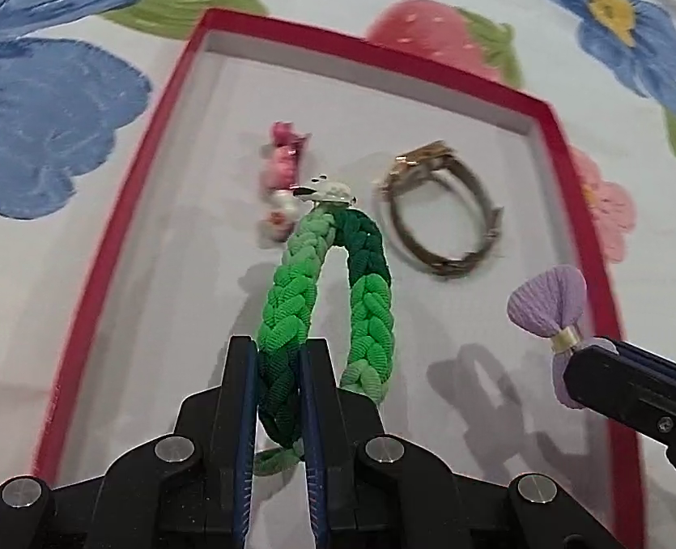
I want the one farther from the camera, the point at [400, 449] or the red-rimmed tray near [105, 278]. red-rimmed tray near [105, 278]
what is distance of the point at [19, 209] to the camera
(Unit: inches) 6.4
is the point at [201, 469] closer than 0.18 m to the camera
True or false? true
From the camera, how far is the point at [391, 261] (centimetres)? 21.6
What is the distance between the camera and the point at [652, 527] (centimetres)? 18.8
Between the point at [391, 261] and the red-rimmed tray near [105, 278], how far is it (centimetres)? 11.8
